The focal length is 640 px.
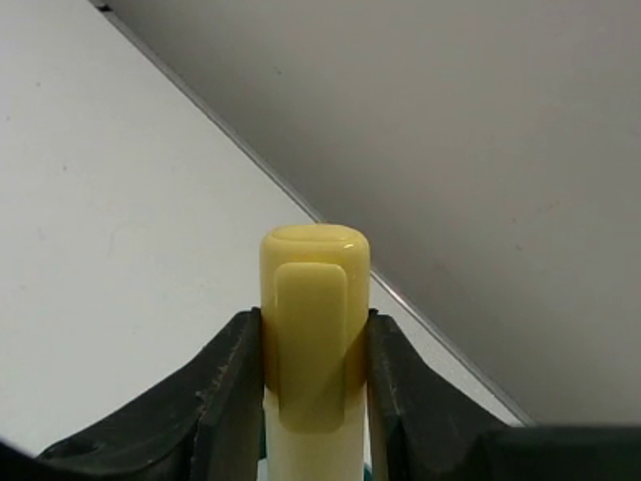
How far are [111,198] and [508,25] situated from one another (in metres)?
0.300

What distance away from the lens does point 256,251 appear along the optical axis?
0.450 m

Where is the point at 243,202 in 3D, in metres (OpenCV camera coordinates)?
(-0.057, -0.028, 0.478)

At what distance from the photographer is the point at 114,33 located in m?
0.541

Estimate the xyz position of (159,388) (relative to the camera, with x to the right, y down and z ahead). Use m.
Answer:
(-0.025, 0.023, 0.100)

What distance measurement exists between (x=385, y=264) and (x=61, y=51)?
31.5 cm

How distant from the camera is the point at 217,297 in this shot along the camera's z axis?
15.88 inches

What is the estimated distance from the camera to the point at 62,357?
1.064 feet

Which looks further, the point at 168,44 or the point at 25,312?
the point at 168,44

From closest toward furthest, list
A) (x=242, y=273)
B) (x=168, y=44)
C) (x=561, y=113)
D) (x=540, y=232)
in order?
1. (x=242, y=273)
2. (x=561, y=113)
3. (x=540, y=232)
4. (x=168, y=44)

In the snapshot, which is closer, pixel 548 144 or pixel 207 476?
pixel 207 476

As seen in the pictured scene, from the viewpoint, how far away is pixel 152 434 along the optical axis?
3.18 inches

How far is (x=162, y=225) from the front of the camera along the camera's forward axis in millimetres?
420

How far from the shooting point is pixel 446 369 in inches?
18.67

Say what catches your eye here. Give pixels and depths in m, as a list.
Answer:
- yellow highlighter (313, 268): 0.129 m

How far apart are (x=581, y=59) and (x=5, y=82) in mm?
393

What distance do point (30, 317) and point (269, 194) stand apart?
21.6 centimetres

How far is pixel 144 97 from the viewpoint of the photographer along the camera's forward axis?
1.648 feet
